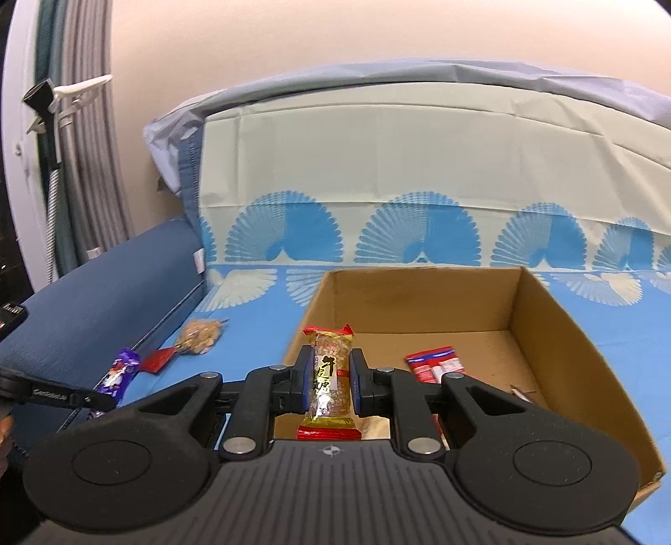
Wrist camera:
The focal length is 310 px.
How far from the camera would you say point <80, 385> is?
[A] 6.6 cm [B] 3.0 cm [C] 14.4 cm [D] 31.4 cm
[D]

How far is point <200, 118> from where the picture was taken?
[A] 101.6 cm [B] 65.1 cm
[B]

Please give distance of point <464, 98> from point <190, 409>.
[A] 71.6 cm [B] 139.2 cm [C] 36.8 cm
[A]

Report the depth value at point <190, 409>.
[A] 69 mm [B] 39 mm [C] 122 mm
[A]

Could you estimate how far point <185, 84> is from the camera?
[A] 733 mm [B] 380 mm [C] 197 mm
[A]

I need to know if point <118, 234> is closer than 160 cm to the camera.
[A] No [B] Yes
[B]

